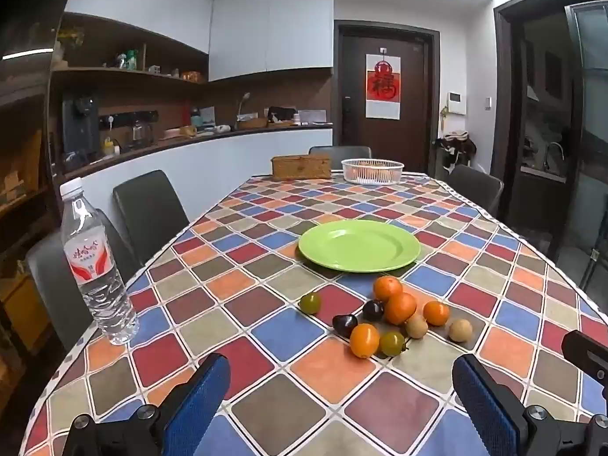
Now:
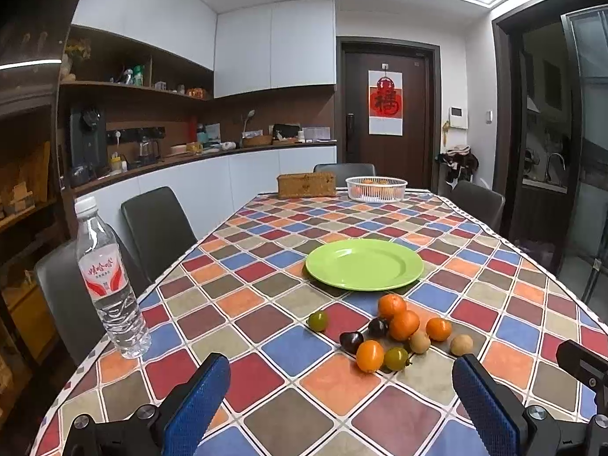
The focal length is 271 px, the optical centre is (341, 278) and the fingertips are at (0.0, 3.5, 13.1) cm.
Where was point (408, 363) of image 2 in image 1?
[404, 348]
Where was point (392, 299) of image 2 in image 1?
[388, 281]
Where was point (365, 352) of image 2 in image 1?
[359, 336]
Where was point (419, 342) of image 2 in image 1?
[416, 327]
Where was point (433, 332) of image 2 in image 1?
[431, 316]
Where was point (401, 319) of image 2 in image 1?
[397, 301]
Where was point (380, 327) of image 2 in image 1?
[375, 310]
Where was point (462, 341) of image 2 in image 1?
[461, 326]
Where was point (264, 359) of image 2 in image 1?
[253, 343]
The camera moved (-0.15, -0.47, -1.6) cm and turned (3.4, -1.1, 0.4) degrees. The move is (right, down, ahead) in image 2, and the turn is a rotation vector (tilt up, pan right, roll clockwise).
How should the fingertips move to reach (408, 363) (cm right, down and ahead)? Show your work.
Same point in image 1: (404, 348)
Lens distortion: small
Without the rotation = (404, 348) rotated by (-3.4, 1.1, -0.4) degrees = (411, 365)
Shift in x = 411 − 408 = 3 px, too small to triangulate
Depth by eye ≈ 28.6 cm
Right of the camera ≈ 7.5 cm
Down from the camera ≈ 9.5 cm
From the fingertips = (right, down, depth) − fingertips = (7.5, 9.5, 28.6) − (0.0, 3.5, 13.1) = (7.5, 6.0, 15.5) cm
Would closing now pinch that exact spot? no
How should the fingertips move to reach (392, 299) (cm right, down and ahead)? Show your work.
Same point in image 1: (388, 281)
Lens distortion: small
Without the rotation = (388, 281) rotated by (-3.4, 1.1, -0.4) degrees = (394, 297)
Shift in x = 394 − 392 = 2 px, too small to triangulate
Depth by eye ≈ 36.2 cm
Right of the camera = (x − centre x) × depth / focal length = (392 − 341) × 36.2 / 271 = 6.8 cm
Down from the camera = (y − centre y) × depth / focal length = (299 − 278) × 36.2 / 271 = 2.8 cm
From the fingertips = (right, down, depth) − fingertips = (6.8, 2.8, 36.2) − (0.0, 3.5, 13.1) = (6.8, -0.7, 23.1) cm
Would closing now pinch that exact spot? no
